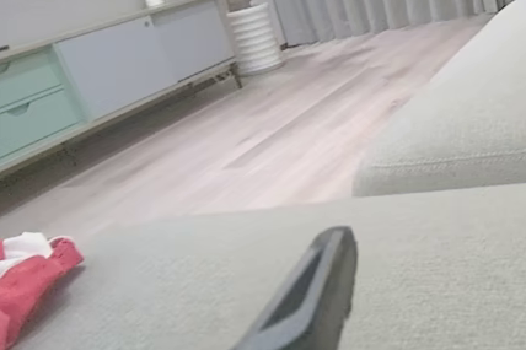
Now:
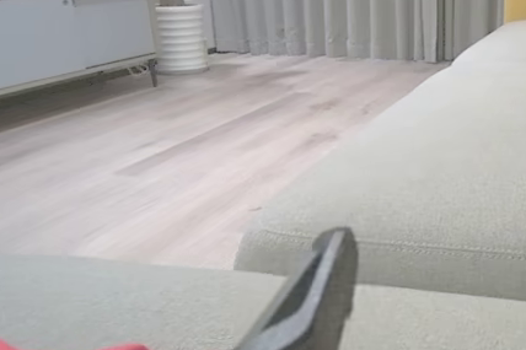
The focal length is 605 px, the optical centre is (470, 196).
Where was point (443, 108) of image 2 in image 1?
[516, 33]
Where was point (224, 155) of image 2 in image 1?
[315, 135]
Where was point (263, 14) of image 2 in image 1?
[324, 0]
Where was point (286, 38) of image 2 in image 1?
[350, 20]
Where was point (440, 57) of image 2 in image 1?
[501, 4]
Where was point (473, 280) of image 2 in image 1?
out of view
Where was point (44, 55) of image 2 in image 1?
[139, 77]
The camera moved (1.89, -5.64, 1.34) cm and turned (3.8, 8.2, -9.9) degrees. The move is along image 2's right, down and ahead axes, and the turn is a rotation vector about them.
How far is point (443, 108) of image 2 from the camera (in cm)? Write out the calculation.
In image 1: (516, 33)
Lens distortion: small
With the camera's turn undone = (516, 33) rotated by (-3.8, -8.2, 9.9) degrees = (453, 78)
Shift in y = 78 - 108 = -30 px
Pixels from centre = 78 - 196 = -118 px
Depth = (focal length · move down - pixels from centre · move ahead) / shift = (605 · (-5.64) - (-118) · 1.34) / (-30) = (-3412.2 - (-158.12)) / (-30) = -3254.08 / (-30) = 108.5 cm
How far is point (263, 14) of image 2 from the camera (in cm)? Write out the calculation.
In image 1: (324, 0)
Lens distortion: small
With the camera's turn undone = (324, 0) rotated by (-3.8, -8.2, 9.9) degrees = (267, 6)
Shift in y = 6 - 14 = -8 px, too small to triangulate
Depth by eye ≈ 403.6 cm
